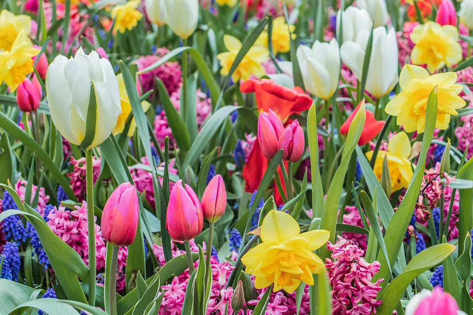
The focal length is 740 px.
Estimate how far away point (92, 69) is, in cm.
62.6
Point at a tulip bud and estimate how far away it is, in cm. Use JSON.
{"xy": [121, 215], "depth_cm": 60.9}
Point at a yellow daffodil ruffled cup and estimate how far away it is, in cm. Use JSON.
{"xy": [284, 253], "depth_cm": 60.3}
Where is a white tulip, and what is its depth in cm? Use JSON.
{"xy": [79, 95], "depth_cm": 62.0}
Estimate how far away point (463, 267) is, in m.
0.709
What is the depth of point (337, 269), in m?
0.631
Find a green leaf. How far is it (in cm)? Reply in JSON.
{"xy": [409, 196], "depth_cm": 67.9}
